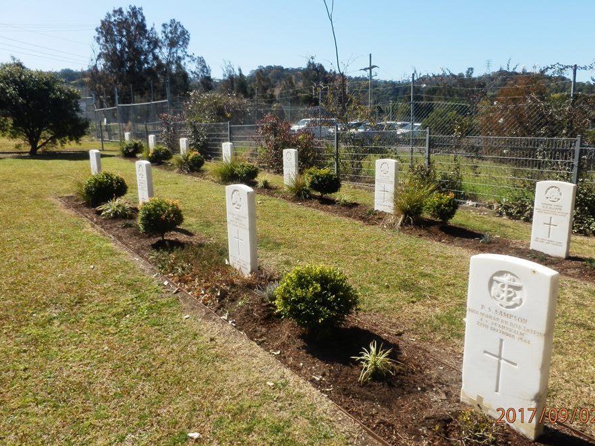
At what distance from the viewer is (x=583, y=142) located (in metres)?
9.06

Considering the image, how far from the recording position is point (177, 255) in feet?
21.9

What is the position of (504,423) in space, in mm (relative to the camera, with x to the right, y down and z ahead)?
(1403, 1358, 3002)

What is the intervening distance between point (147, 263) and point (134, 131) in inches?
1011

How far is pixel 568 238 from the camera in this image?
677 centimetres

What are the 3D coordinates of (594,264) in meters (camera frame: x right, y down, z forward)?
(4.30, 0.60, 6.41)

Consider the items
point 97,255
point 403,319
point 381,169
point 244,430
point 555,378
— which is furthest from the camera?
point 381,169

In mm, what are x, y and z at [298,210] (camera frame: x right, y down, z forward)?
(33, -285, 10587)

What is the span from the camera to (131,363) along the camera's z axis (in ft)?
13.0

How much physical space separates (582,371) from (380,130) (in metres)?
12.1

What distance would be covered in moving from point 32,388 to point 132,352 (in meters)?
0.82

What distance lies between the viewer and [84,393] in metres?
3.55

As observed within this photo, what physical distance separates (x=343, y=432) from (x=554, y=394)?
1.74 meters

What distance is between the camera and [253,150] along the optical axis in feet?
62.6

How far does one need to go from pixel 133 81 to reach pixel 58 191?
1610 inches

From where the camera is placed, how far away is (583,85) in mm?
10826

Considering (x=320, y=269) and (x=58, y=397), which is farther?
(x=320, y=269)

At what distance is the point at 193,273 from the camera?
5962 millimetres

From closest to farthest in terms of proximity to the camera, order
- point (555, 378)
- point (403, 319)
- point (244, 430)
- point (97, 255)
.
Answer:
point (244, 430) → point (555, 378) → point (403, 319) → point (97, 255)

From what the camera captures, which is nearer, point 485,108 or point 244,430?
point 244,430

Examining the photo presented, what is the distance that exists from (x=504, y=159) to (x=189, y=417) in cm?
1029

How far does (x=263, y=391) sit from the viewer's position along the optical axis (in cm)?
355

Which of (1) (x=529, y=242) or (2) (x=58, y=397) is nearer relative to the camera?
(2) (x=58, y=397)
